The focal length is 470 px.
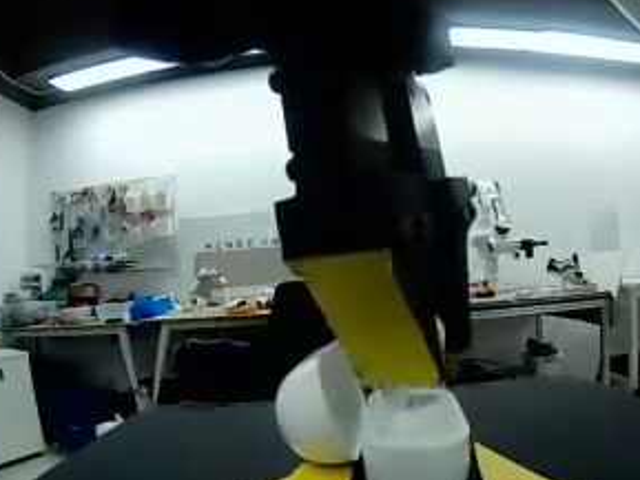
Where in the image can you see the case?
[413,474]

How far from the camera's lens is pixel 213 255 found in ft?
10.41

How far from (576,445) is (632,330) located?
2.70 meters

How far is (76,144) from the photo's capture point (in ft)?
11.29

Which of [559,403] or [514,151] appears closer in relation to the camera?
[559,403]

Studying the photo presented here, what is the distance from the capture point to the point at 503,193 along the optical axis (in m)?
3.00

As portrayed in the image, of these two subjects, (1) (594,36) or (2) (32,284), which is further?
(2) (32,284)

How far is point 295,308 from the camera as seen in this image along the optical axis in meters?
2.02

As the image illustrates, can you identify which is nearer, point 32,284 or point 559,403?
point 559,403

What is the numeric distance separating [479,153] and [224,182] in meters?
1.78

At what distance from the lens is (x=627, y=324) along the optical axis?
8.614 feet

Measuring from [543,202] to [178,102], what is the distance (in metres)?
2.78

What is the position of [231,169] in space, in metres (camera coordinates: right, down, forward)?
(-0.634, -0.497, 3.242)

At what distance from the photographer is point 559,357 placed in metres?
2.59

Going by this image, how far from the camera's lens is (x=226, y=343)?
234.5cm

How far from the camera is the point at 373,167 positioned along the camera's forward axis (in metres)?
0.09

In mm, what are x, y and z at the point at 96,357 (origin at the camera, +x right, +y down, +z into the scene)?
(-1659, 792, 3044)

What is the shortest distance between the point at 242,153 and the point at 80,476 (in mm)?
2985
